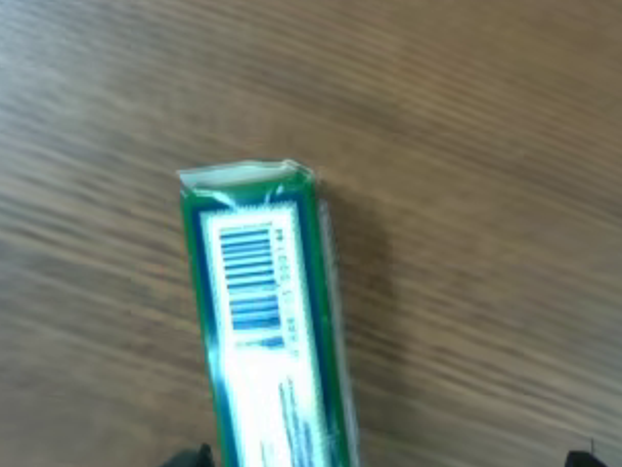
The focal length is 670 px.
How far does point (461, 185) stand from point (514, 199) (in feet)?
0.04

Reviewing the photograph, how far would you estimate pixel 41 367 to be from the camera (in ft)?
0.53

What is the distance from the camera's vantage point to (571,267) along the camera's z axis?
0.16 meters

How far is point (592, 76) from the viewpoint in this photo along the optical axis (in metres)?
0.16

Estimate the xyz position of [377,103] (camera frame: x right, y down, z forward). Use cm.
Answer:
(1.6, -3.1, 15.7)

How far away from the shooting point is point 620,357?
159mm

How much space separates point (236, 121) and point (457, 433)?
0.09 meters

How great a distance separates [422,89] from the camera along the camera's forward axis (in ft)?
0.51

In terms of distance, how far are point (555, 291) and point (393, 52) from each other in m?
0.07

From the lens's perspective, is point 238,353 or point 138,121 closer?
point 238,353

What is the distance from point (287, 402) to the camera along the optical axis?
0.12 metres

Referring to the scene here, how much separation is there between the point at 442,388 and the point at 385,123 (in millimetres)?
65

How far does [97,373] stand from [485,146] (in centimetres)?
10.6

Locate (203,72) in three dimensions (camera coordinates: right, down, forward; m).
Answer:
(-0.024, -0.037, 0.157)

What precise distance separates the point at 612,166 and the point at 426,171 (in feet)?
0.15

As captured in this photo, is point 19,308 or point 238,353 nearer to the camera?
point 238,353

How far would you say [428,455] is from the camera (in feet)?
0.53

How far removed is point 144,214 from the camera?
0.520ft

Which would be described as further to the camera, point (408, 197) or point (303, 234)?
point (408, 197)

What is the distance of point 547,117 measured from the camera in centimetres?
15.6

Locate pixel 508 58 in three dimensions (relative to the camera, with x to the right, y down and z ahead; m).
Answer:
(0.048, -0.042, 0.156)
